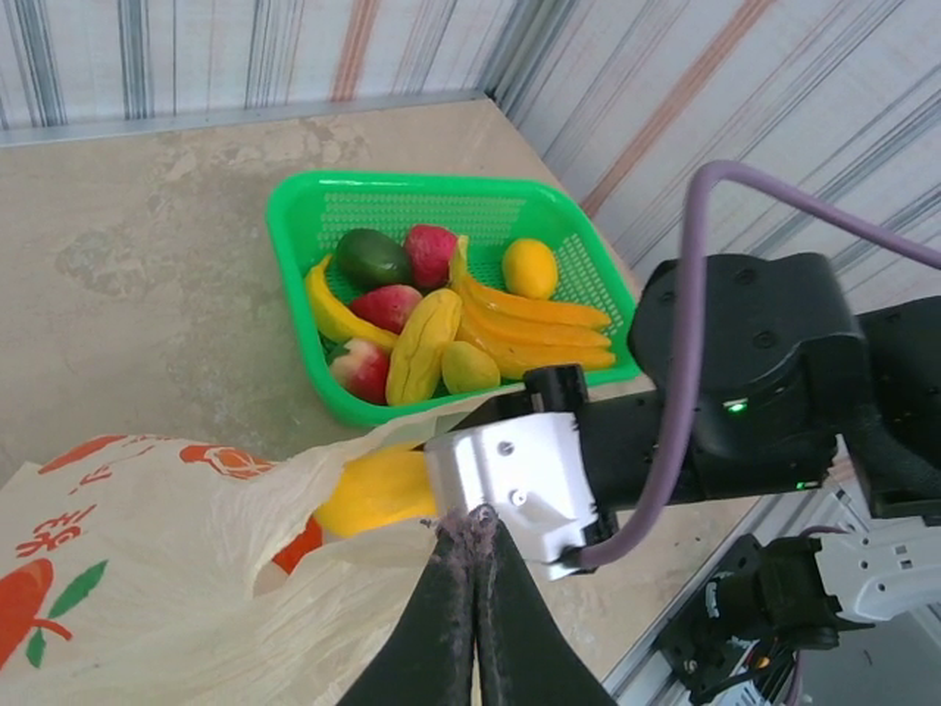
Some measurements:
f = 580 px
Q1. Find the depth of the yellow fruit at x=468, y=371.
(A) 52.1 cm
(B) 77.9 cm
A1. (A) 52.1 cm

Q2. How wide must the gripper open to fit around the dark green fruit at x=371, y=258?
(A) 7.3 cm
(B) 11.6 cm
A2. (A) 7.3 cm

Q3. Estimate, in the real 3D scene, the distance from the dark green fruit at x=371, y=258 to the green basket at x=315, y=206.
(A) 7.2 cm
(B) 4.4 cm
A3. (A) 7.2 cm

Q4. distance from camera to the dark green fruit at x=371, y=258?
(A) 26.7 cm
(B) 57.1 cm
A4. (B) 57.1 cm

